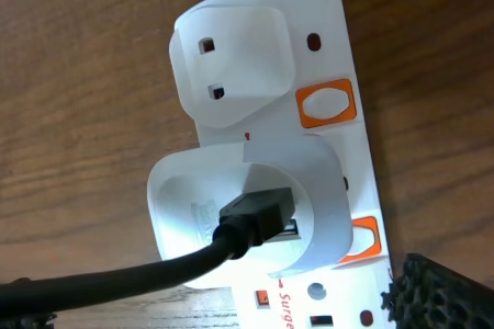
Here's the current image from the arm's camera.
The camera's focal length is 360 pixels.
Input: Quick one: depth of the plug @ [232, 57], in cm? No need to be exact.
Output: 14 centimetres.
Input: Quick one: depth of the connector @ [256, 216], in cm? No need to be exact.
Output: 8 centimetres.
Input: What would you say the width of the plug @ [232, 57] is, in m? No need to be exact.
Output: 0.05 metres.
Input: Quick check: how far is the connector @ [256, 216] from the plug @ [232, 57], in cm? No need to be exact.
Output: 8 centimetres.
